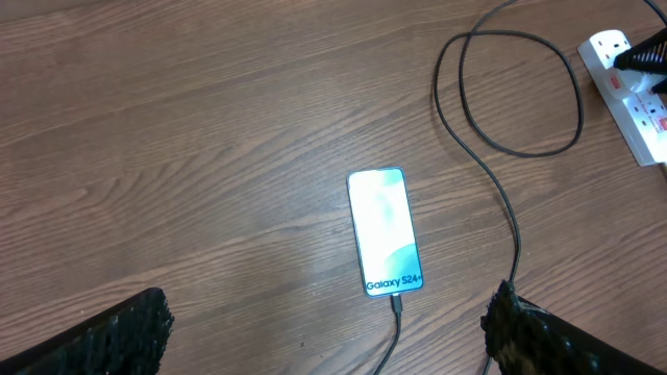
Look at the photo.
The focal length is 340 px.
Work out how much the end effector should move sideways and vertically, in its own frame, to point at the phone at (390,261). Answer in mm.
right: 71 and down: 200
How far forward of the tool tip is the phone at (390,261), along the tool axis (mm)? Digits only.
272
